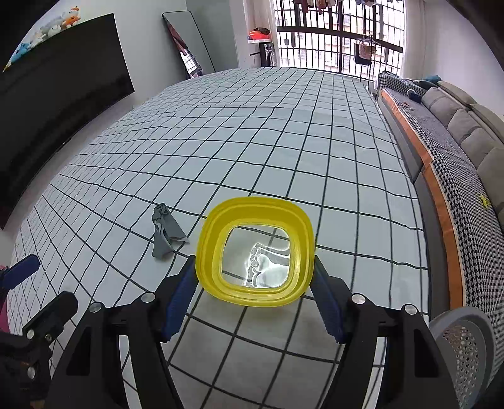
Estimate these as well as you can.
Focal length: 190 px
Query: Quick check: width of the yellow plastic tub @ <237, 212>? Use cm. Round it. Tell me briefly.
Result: About 7cm, judging by the image.
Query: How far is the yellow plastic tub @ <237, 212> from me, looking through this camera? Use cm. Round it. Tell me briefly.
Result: 13cm.
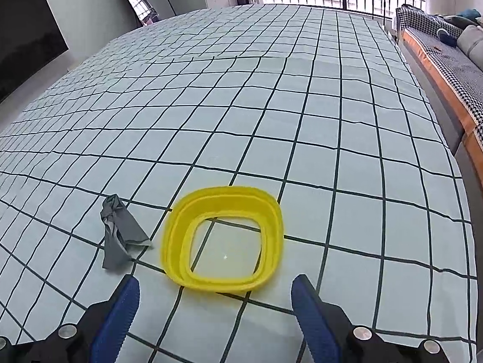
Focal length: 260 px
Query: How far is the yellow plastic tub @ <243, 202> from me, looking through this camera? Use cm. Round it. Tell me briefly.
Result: 17cm.
